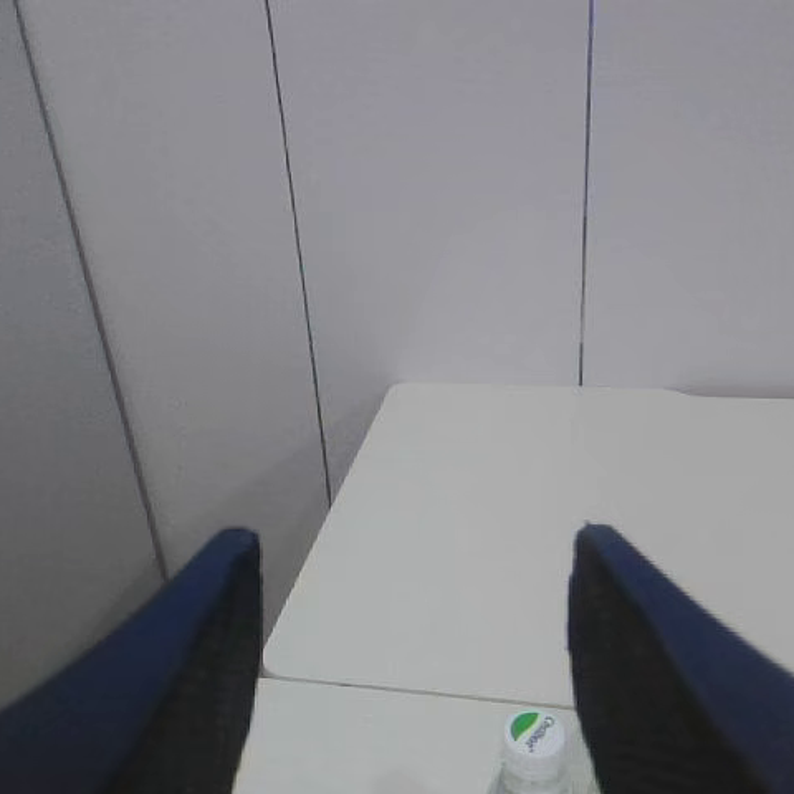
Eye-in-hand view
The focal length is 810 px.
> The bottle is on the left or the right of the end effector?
right
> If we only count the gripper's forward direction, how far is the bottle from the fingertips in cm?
21.9
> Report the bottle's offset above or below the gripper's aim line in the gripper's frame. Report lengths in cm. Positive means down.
24.8
